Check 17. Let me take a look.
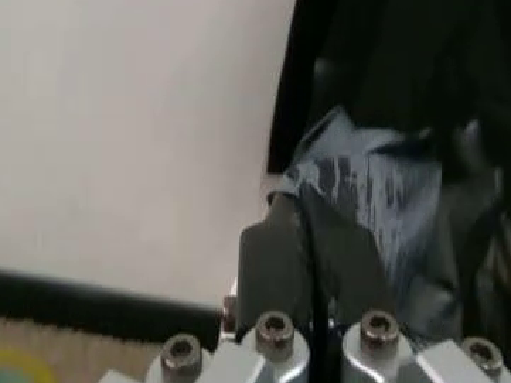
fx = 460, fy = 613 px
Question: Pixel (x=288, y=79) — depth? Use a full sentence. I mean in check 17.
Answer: From where the picture was taken, pixel (x=288, y=79) is about 18.1 inches away.

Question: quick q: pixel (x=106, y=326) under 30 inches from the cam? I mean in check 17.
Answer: yes

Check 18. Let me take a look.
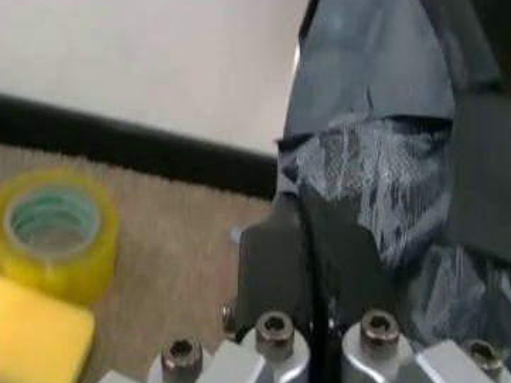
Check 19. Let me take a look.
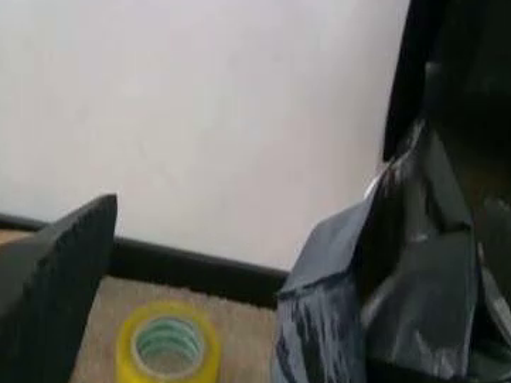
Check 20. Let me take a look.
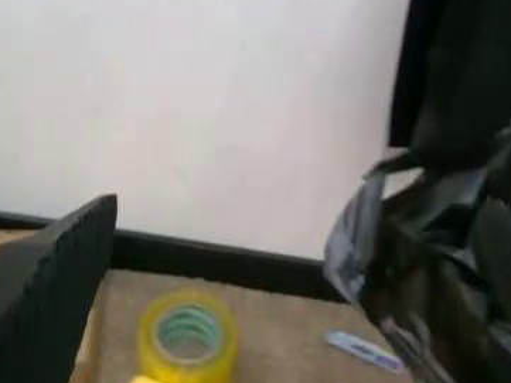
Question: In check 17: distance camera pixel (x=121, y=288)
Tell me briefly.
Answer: The range from the camera to pixel (x=121, y=288) is 21.2 inches.

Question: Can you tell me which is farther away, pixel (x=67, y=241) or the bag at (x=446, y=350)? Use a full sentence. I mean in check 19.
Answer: Comparing the bag at (x=446, y=350) and pixel (x=67, y=241), the more distant object is the bag at (x=446, y=350).

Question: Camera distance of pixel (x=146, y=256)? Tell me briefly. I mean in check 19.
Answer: The camera sees pixel (x=146, y=256) at a depth of 25.9 inches.

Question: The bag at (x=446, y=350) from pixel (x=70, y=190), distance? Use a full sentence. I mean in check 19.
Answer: A straight line from the bag at (x=446, y=350) to pixel (x=70, y=190) would be 21.0 inches long.

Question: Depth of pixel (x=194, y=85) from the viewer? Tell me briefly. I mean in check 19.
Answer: In camera coordinates, pixel (x=194, y=85) has a depth of 22.7 inches.

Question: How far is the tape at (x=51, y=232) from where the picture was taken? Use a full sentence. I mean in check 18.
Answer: The camera is separated from the tape at (x=51, y=232) by 18.6 inches.

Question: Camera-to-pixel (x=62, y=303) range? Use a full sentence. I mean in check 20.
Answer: Seen from the camera, pixel (x=62, y=303) lies at a depth of 3.8 inches.

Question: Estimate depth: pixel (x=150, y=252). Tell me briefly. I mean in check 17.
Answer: From the lens, pixel (x=150, y=252) is about 20.7 inches away.

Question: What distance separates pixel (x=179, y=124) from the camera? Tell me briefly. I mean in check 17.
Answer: Pixel (x=179, y=124) appears at a camera distance of 18.8 inches.

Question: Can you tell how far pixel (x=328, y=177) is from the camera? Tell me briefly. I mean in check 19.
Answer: The camera's distance to pixel (x=328, y=177) comes out to 24.0 inches.

